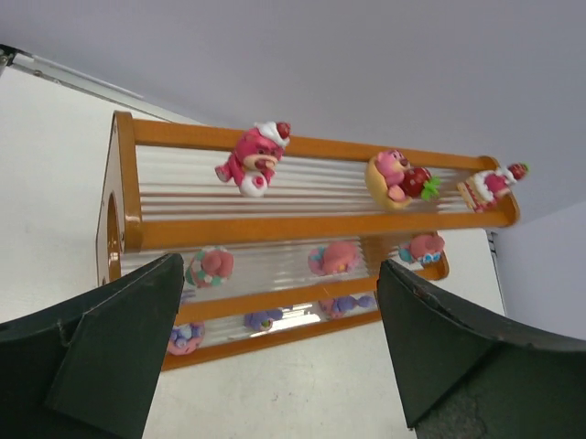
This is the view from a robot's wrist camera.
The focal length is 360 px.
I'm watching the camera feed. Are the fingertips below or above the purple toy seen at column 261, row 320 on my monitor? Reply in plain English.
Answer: The fingertips appear above the purple toy seen at column 261, row 320 in the image.
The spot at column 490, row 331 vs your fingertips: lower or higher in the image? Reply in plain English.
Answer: In the image, the spot at column 490, row 331 appears lower than the fingertips.
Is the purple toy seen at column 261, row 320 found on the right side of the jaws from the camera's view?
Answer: No
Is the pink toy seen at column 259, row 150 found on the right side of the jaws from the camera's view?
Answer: No
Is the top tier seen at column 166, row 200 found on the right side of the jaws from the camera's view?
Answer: No
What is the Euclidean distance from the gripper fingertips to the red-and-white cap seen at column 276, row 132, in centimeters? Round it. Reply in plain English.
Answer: Measured from the fingertips, the red-and-white cap seen at column 276, row 132 is 14cm away.
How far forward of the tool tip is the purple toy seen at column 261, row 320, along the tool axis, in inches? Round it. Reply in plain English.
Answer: Only counting the approach direction, the purple toy seen at column 261, row 320 is forward of the fingertip plane by 6in.
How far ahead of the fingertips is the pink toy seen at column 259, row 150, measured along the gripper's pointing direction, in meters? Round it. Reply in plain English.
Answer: The along-axis distance from the fingertips to the pink toy seen at column 259, row 150 works out to 0.13m.
